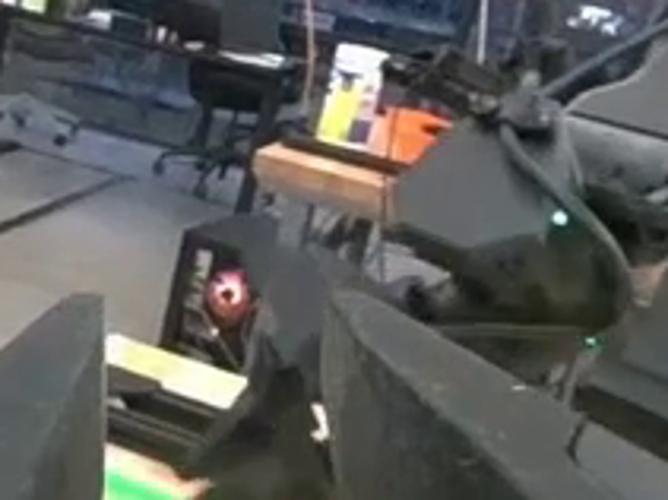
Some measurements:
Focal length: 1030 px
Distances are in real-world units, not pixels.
A straight line from pixel x=239, y=419 to pixel x=159, y=52 would be 4.06 m long.
Measured from the camera, pixel x=159, y=200 is 4.88 m away.
Along the camera's viewing axis, pixel x=232, y=159 is 4.97 m out.
Relative to the camera, pixel x=239, y=419 sits at a depth of 0.50 m.
From the viewpoint of this photo, pixel x=169, y=232 is 4.37 m away.
Comparing pixel x=159, y=52 with pixel x=378, y=125, the object at greater depth is pixel x=159, y=52.
